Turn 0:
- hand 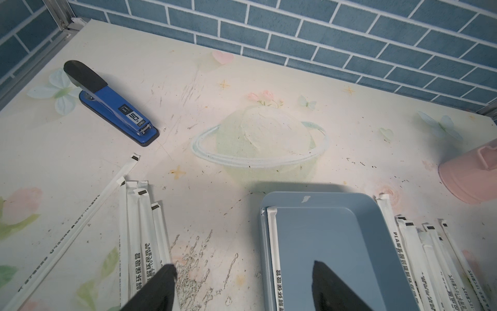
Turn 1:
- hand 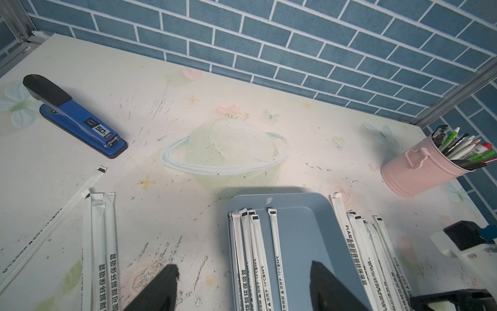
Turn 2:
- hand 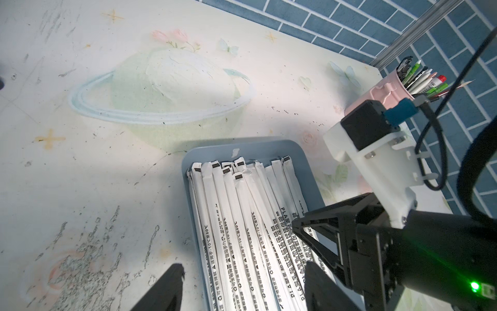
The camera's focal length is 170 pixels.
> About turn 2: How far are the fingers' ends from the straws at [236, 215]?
13.1cm.
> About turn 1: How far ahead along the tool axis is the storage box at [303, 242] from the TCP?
14.5cm.
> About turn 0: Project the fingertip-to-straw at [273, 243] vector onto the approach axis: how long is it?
10.8cm.
